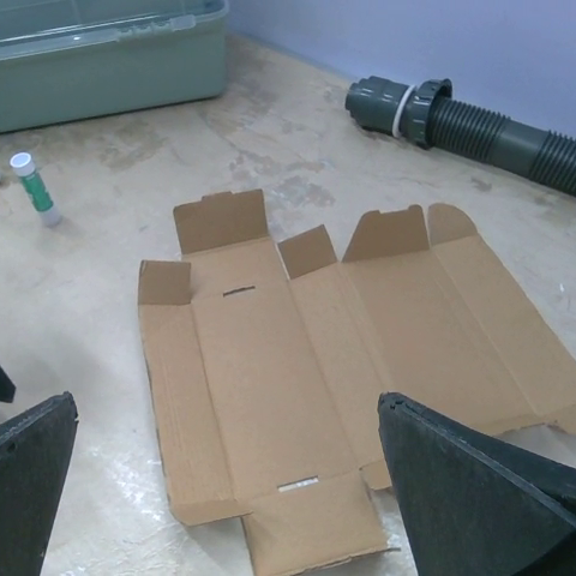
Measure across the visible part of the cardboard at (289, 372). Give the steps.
Real size ≈ 33.9 cm
Endpoints: (160, 448), (495, 254)
Size in the image = √((495 − 160)² + (448 − 254)²) = 387 px
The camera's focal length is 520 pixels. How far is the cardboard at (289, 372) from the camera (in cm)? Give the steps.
Distance from the camera = focal length × real size / size in the image = 520 × 33.9 / 387 = 45.6 cm
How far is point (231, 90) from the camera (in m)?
0.661
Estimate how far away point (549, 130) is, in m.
0.499
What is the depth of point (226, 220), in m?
0.492
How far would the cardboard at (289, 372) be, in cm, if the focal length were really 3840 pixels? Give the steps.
Distance from the camera = focal length × real size / size in the image = 3840 × 33.9 / 387 = 336.4 cm
